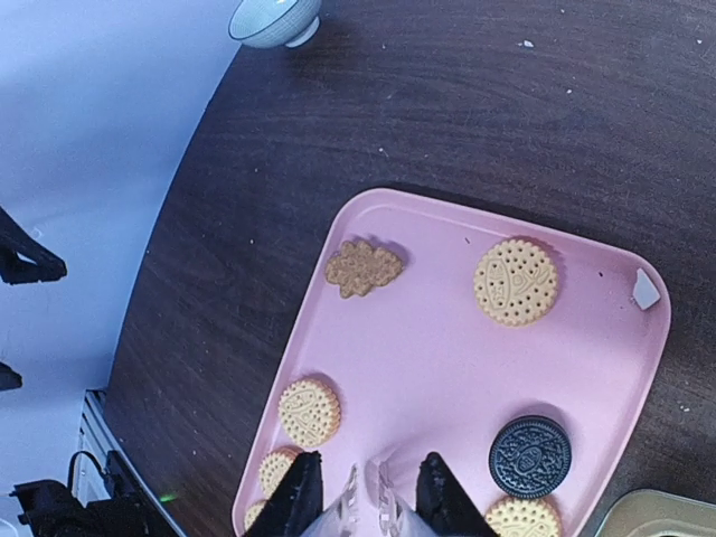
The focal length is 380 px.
Query: Distance between end-effector fingertips and the pink tray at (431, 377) (centimeters)? Round it.
Result: 13 cm
